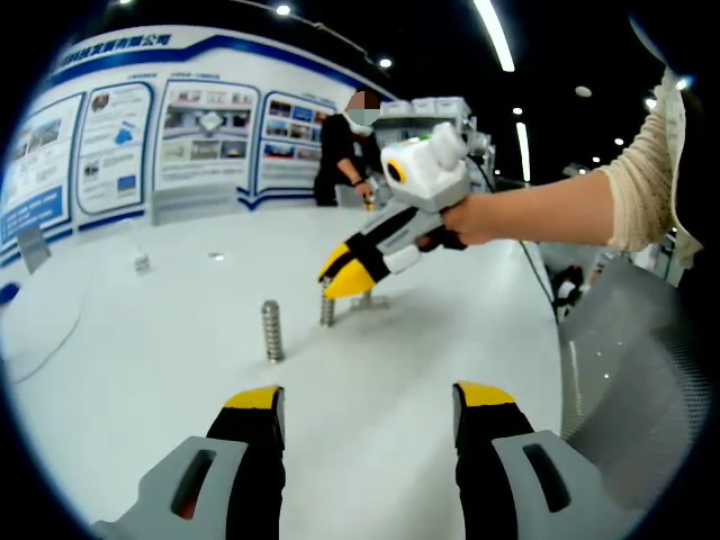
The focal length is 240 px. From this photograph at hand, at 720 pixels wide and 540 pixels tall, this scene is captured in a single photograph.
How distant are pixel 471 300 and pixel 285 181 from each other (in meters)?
2.343

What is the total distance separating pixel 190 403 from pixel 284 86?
263.5 centimetres

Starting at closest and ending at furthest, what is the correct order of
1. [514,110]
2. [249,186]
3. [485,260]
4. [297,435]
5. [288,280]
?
1. [297,435]
2. [288,280]
3. [485,260]
4. [249,186]
5. [514,110]

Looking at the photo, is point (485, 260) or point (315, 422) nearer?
point (315, 422)

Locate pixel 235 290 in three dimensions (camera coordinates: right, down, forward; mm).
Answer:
(-183, 22, 306)

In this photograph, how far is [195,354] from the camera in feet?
0.581

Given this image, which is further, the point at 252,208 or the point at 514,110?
the point at 514,110

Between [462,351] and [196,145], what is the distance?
2223 millimetres

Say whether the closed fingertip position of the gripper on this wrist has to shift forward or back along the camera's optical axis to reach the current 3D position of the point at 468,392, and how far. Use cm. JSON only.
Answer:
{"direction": "back", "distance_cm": 2.6}

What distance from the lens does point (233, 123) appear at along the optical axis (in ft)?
5.109

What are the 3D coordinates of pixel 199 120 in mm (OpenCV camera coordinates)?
(-1363, -1283, 1316)

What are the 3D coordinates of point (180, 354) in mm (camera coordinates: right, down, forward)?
(-177, 76, 171)

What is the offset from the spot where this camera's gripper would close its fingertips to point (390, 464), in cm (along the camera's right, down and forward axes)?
(1.4, 6.2, 0.1)

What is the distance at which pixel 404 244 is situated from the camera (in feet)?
0.687

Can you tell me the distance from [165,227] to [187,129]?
136.6cm

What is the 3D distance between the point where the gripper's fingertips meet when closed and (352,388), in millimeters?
73

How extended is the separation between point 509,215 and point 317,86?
278.3 centimetres

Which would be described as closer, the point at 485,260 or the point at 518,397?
the point at 518,397

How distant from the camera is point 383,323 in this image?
277 mm

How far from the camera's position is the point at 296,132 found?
2.086 metres

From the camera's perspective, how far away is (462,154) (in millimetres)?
177

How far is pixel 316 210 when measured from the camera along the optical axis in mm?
1179

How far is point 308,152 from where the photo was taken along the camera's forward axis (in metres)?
2.298

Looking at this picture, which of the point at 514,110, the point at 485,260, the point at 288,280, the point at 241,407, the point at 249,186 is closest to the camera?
the point at 241,407

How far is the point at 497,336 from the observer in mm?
262

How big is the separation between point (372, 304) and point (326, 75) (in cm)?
291.0

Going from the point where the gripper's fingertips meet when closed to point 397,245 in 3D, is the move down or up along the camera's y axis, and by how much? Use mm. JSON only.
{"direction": "up", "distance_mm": 85}
